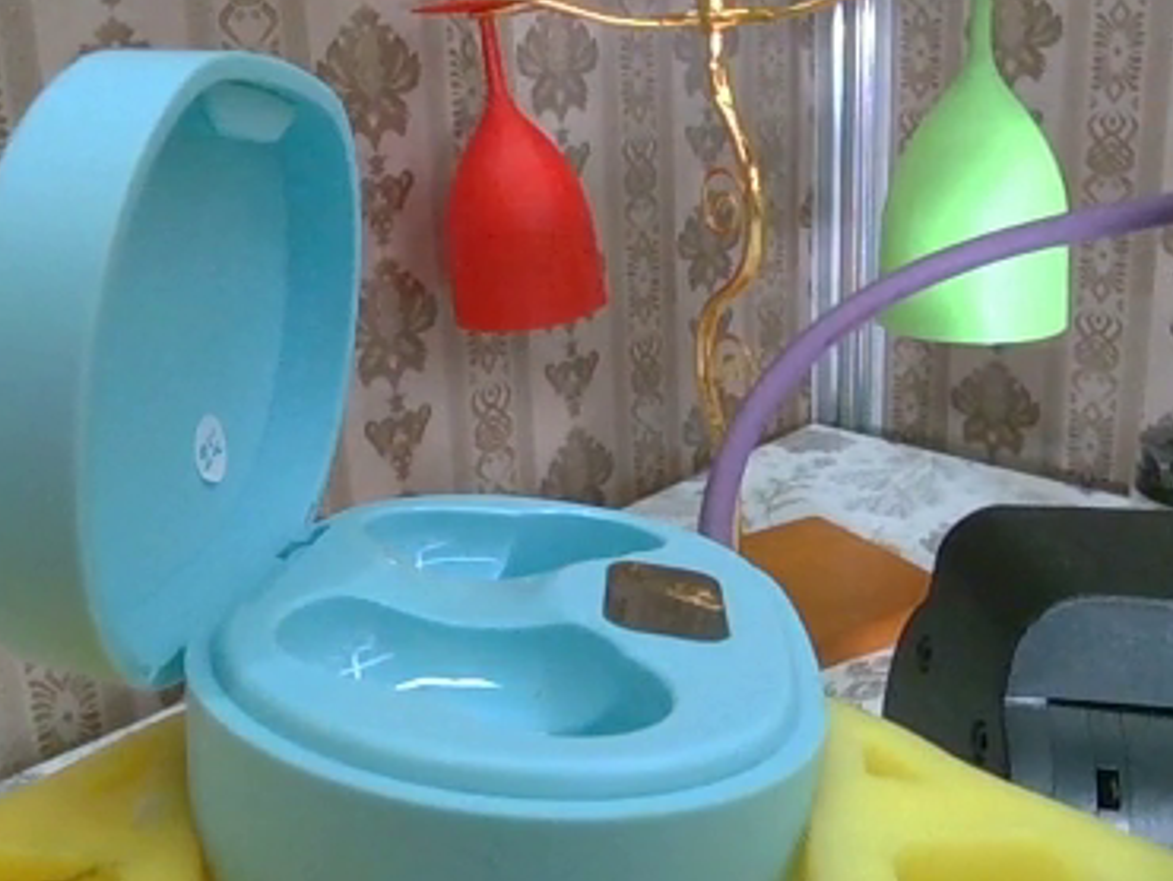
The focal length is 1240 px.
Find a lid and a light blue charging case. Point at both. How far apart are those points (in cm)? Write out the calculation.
Lid: at (150, 362), depth ≈ 8.2 cm
Light blue charging case: at (483, 790), depth ≈ 6.0 cm
Difference in the image plane ≈ 3.0 cm
Depth difference = 8.2 - 6.0 = 2.2 cm
Straight-line distance = √(difference in the image plane² + depth difference²) = √(3.0² + 2.2²) = 3.7 cm
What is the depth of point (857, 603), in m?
0.64
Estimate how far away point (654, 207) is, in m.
0.83
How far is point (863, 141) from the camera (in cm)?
92.6
